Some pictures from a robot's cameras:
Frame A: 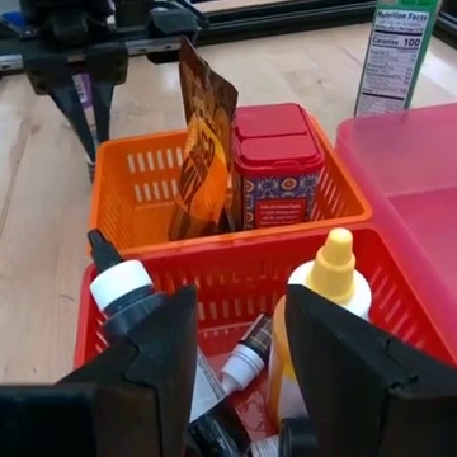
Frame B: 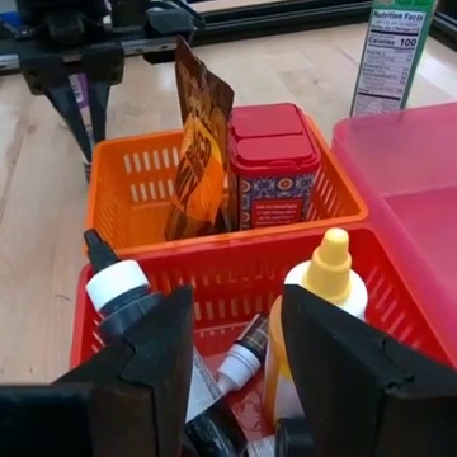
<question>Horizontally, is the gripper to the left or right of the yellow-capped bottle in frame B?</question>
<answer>Left</answer>
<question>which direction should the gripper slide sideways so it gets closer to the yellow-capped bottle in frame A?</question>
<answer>Right</answer>
